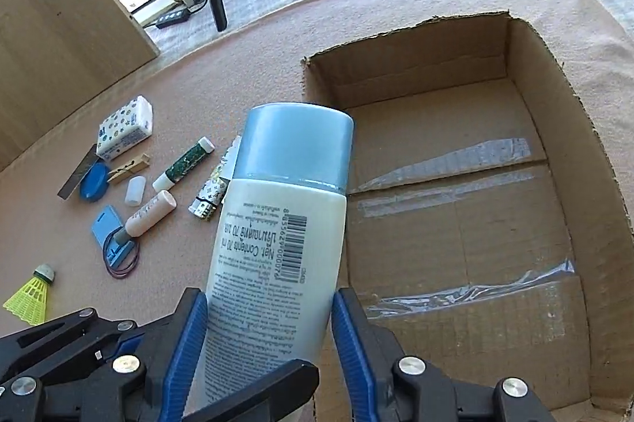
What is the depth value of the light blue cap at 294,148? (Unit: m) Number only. 0.12
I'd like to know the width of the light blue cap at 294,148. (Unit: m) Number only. 0.04
